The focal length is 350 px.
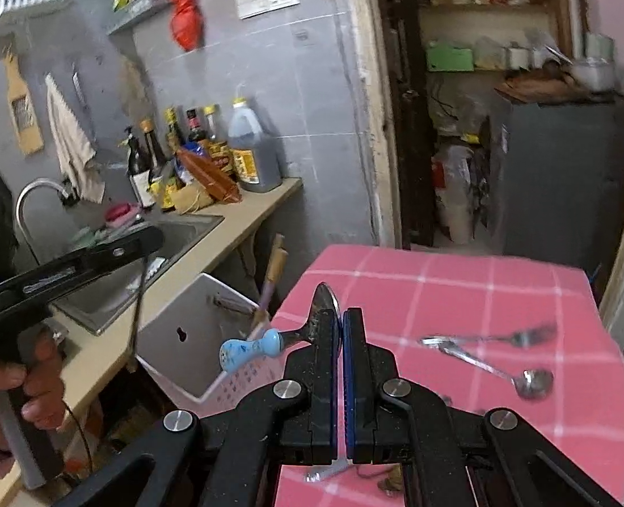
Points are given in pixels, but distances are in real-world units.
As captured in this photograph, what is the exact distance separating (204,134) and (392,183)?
56.5cm

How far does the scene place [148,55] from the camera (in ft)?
3.036

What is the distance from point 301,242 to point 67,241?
0.720 metres

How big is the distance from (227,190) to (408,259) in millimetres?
524

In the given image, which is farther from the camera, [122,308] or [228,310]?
[122,308]

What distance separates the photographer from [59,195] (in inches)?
31.36

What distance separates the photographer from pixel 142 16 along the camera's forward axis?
770 millimetres

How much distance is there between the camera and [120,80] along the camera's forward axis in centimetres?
90.8

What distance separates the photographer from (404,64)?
1.343m

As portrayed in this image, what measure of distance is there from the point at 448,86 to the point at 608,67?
1.040 meters

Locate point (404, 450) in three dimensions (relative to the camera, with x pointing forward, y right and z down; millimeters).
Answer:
(67, 20, 44)

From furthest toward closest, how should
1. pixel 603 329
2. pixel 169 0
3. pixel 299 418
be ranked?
pixel 169 0, pixel 603 329, pixel 299 418

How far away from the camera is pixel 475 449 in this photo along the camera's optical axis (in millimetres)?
63

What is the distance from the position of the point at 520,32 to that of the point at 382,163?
149.8 centimetres

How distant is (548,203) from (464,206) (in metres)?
0.665

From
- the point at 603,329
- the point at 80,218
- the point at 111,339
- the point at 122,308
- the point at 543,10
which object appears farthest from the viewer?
the point at 543,10

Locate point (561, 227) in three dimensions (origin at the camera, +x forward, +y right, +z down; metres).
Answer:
(1.048, 0.911, -0.084)

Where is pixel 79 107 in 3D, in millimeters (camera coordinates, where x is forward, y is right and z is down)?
(800, -696, -414)

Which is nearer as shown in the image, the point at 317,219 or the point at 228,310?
the point at 228,310

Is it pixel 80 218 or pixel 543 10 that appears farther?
pixel 543 10

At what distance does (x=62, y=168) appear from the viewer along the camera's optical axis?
0.771 meters

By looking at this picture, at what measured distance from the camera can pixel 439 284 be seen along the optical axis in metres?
0.480

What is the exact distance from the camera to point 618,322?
2.432ft
